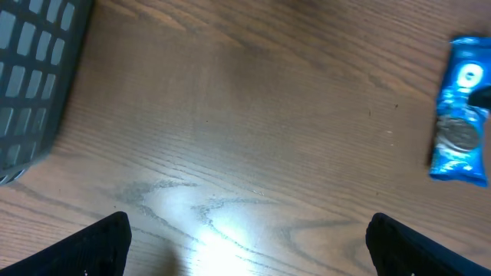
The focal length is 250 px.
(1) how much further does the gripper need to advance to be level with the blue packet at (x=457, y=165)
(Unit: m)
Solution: 0.211 m
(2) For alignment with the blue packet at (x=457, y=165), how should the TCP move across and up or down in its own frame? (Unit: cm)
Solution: 28.2 cm to the right, then 10.5 cm down
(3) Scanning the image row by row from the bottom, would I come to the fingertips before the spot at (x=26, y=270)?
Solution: no
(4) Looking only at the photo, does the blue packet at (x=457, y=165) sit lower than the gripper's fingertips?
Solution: no
